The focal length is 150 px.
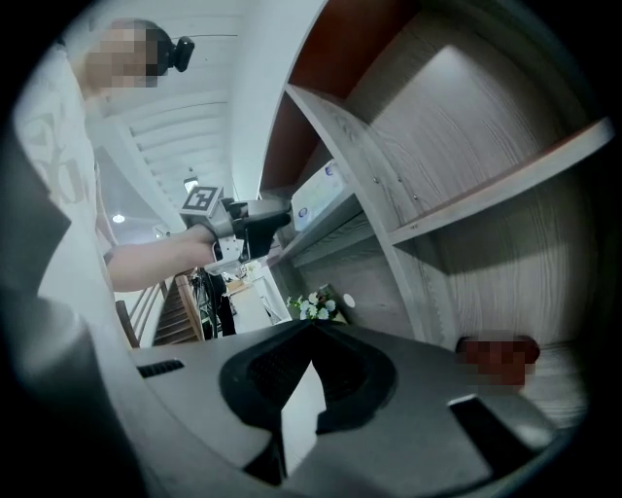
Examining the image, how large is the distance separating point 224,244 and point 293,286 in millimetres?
527

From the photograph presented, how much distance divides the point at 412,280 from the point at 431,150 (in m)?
0.186

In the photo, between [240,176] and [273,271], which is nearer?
[273,271]

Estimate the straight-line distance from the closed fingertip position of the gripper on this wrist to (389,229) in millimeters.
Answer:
112

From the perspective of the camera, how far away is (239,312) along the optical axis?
139.8 cm

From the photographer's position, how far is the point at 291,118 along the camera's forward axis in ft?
0.745

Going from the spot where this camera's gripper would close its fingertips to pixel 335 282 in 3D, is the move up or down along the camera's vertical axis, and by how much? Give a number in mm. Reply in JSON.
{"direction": "down", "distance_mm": 69}

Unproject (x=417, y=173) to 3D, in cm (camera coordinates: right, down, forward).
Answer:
(16.1, -11.1, 18.2)

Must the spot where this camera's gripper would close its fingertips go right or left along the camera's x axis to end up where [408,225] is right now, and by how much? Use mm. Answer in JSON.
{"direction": "right", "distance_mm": 89}

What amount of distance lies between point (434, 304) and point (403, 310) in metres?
0.163

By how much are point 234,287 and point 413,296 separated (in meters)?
1.811

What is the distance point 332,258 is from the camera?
1.458 feet

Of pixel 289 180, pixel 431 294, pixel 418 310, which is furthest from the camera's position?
pixel 289 180

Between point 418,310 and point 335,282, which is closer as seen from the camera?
point 418,310

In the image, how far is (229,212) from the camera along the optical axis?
224mm

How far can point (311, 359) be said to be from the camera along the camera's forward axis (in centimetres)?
9.9

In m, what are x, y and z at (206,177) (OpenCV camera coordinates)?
(-1.666, -1.083, 1.898)

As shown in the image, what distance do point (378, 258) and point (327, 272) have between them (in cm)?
22.9

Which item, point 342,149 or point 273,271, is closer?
point 342,149

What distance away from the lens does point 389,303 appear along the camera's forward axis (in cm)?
31.2

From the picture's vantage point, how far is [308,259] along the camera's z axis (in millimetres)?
564

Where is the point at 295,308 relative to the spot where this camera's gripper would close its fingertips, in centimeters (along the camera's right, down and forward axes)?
(-7.0, 24.6, 55.7)

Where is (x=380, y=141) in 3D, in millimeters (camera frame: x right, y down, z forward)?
(115, -175, 202)

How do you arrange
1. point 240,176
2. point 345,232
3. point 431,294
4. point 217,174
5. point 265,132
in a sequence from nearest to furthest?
point 431,294 < point 345,232 < point 265,132 < point 240,176 < point 217,174

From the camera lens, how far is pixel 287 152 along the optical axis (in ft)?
1.041

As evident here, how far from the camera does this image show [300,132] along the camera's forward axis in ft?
0.899

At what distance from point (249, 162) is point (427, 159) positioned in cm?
109.2
